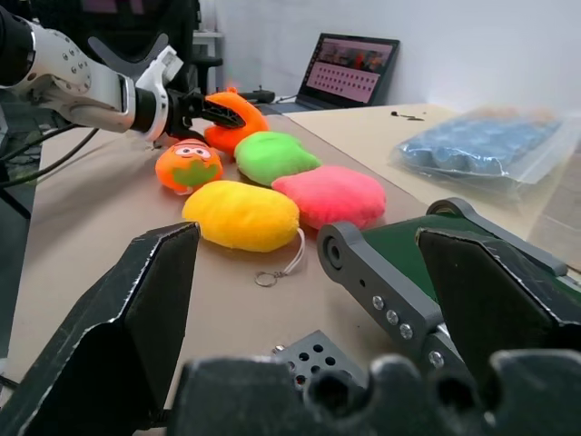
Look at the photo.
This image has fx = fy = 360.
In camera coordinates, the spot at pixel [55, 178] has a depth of four hundred twenty-seven millimetres.
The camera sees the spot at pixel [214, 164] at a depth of three hundred ninety-one millimetres.
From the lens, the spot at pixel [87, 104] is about three hundred sixty-three millimetres away.
